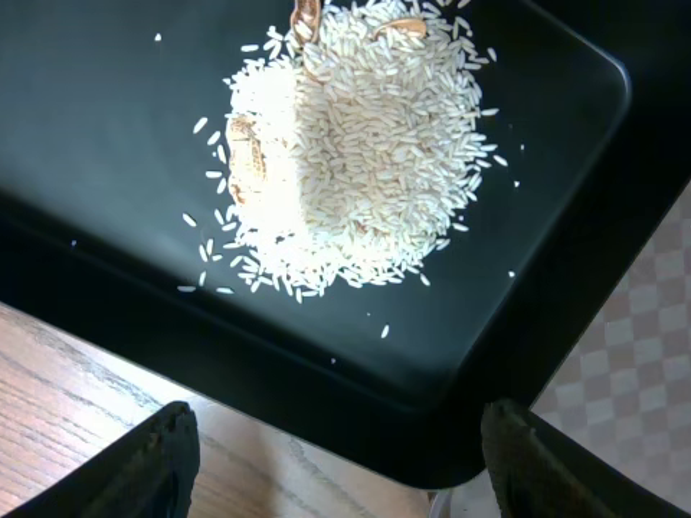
Query: What move do the gripper fingers need, in their own frame, to reach the black tray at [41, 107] in cm? Number only. Count right and down and forward as positive.
Result: -10.9, -4.8, 10.8
